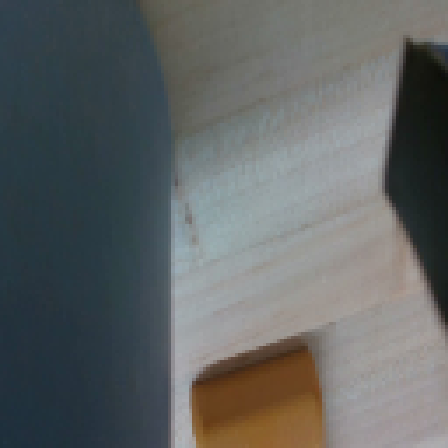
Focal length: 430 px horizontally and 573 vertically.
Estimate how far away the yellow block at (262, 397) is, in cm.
15.0
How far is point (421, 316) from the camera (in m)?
0.161
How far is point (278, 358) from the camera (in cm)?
15.6
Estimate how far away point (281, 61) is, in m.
0.111
